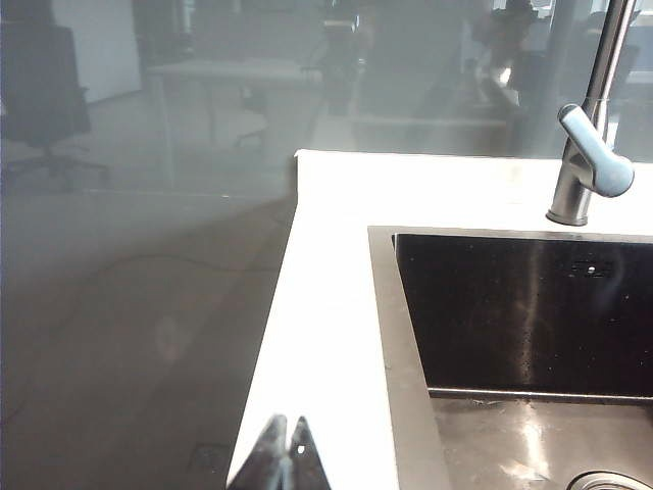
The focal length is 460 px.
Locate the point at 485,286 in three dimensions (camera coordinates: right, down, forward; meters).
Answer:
(0.165, 0.044, 0.511)

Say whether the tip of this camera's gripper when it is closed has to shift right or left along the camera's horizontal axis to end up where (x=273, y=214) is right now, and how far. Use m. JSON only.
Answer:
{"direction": "left", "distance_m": 0.076}

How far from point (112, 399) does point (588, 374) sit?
70.4 cm

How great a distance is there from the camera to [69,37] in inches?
21.85

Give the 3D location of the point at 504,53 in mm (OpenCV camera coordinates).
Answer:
(208, -237, 574)

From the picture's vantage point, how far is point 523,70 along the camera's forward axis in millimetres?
581

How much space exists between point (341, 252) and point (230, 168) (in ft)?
0.845

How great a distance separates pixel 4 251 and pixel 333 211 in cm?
48.2

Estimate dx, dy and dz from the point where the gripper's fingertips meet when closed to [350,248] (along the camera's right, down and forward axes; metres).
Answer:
(0.024, -0.036, 0.357)

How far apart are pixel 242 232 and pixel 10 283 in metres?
0.351

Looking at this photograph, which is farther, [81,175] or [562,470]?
[81,175]

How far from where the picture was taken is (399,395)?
245 mm

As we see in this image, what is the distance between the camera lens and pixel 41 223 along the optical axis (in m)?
0.645

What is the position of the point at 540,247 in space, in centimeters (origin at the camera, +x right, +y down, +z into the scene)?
(21.8, 0.1, 49.4)

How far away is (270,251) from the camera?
0.666 m

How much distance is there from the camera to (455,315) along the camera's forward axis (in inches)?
20.62

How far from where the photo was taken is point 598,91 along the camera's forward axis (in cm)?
49.7

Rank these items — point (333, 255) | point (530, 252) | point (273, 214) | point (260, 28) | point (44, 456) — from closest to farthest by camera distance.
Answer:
1. point (333, 255)
2. point (530, 252)
3. point (260, 28)
4. point (273, 214)
5. point (44, 456)

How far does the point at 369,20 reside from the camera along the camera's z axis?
0.559 m

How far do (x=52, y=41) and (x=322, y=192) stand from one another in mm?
373

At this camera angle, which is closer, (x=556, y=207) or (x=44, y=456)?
(x=556, y=207)

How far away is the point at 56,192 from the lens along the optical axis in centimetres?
62.9

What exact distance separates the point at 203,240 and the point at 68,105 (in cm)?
23.6

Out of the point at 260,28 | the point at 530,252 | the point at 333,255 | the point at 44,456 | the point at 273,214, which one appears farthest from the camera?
the point at 44,456

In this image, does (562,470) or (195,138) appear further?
(195,138)

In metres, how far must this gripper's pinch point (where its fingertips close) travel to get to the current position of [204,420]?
0.765

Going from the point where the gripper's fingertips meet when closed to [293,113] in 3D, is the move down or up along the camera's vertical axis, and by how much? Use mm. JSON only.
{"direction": "up", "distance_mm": 209}
